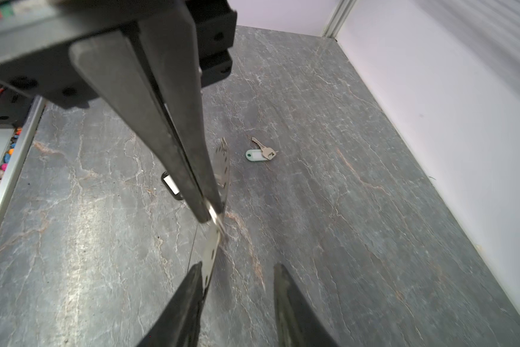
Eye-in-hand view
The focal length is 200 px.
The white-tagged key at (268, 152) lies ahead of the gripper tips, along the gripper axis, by 27cm.
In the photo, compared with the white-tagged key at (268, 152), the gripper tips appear lower.
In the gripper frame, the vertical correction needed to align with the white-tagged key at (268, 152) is 6cm down.
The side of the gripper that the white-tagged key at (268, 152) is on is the right.
